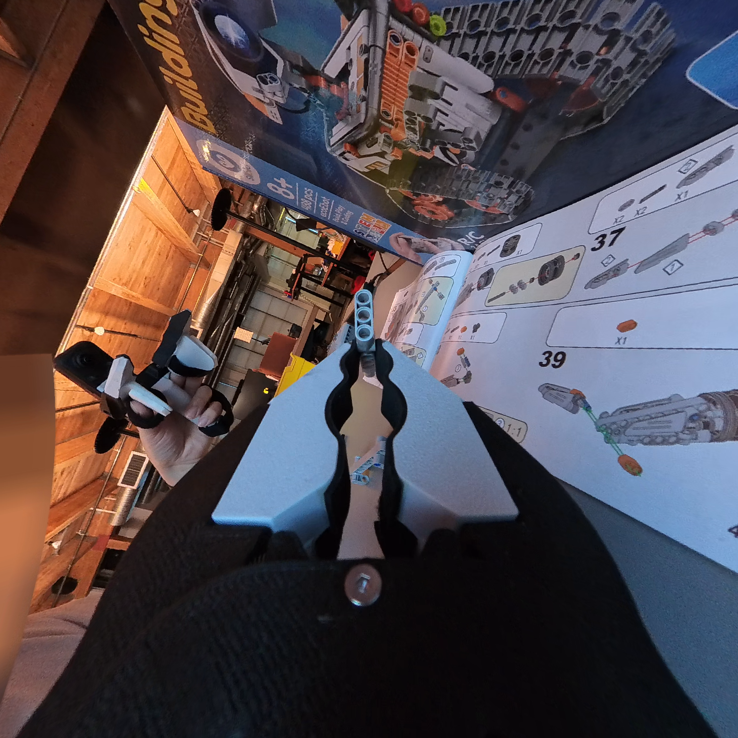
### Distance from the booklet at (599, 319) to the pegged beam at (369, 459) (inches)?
The actual distance between the pegged beam at (369, 459) and the booklet at (599, 319) is close to 7.3in.

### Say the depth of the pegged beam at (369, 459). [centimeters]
From the viewpoint of this photo, the pegged beam at (369, 459) is 25.3cm away.

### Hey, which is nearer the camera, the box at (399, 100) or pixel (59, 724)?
The nearer to the camera, of the box at (399, 100) and pixel (59, 724), is pixel (59, 724).

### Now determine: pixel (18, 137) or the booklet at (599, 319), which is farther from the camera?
Of the pair pixel (18, 137) and the booklet at (599, 319), the one farther out is pixel (18, 137).

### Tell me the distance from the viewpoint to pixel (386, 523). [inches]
The z-distance from the camera to pixel (386, 523) is 8.4in.

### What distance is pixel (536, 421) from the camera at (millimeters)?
The camera sees pixel (536, 421) at a depth of 127mm.

